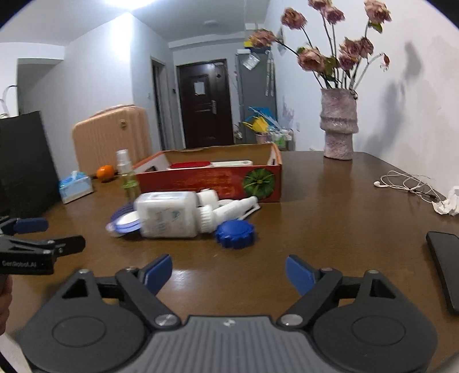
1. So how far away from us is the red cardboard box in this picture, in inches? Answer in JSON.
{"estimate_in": 14.7}
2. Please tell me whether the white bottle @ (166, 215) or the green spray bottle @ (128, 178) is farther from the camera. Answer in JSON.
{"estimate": "green spray bottle"}
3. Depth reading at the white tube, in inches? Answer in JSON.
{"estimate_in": 12.8}
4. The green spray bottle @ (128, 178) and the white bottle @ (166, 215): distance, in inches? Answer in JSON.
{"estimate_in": 5.1}
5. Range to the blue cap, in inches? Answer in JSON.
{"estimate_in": 10.6}
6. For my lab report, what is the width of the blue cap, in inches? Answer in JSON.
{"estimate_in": 2.0}
